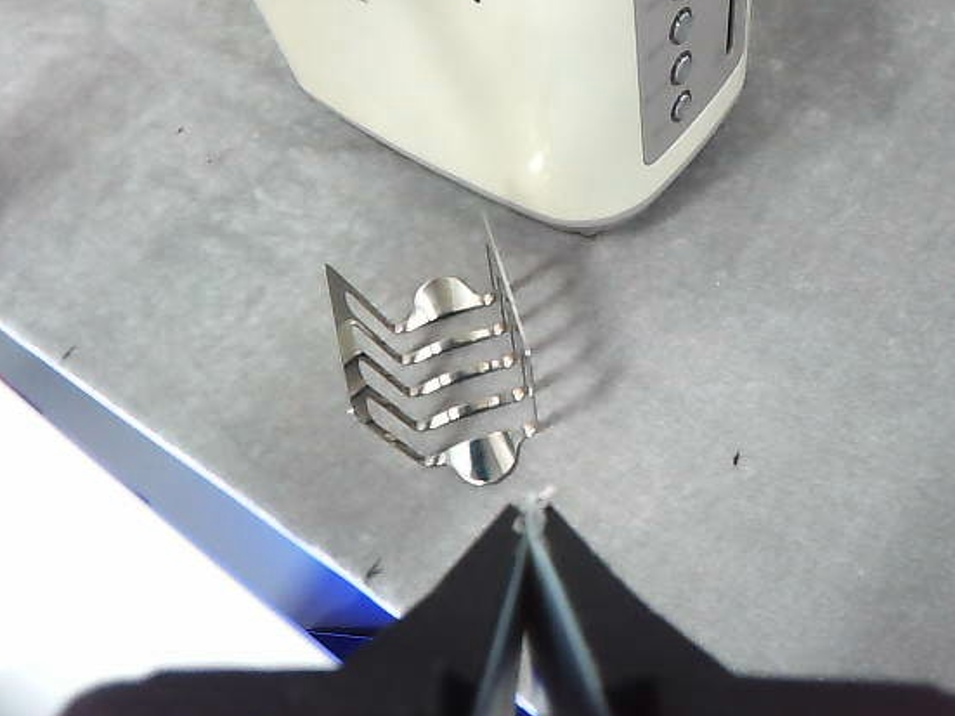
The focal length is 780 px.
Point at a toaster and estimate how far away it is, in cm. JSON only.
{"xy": [557, 85], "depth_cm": 30.3}
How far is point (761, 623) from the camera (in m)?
0.302
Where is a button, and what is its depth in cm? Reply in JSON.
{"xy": [682, 26], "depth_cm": 31.0}
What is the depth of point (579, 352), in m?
0.370
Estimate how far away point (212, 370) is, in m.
0.398
